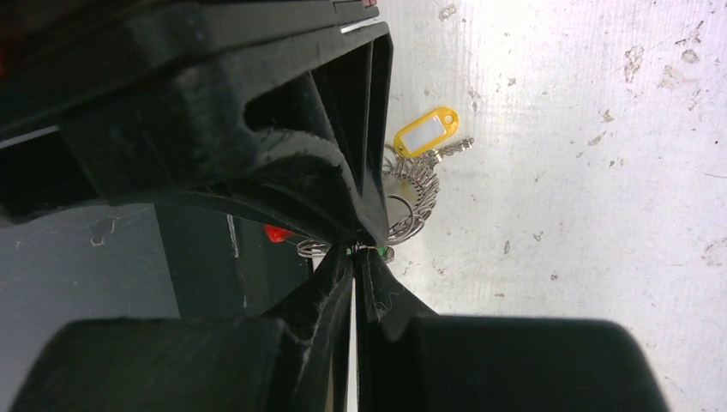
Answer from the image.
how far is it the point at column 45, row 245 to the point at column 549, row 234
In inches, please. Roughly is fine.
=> 18 inches
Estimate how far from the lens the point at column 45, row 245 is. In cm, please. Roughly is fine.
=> 35 centimetres
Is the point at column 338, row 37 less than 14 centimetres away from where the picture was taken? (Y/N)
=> Y
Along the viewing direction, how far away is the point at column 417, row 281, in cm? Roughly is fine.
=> 31 centimetres
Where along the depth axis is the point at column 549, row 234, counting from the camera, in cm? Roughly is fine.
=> 28 centimetres
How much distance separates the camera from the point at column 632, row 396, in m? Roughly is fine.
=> 0.03 metres
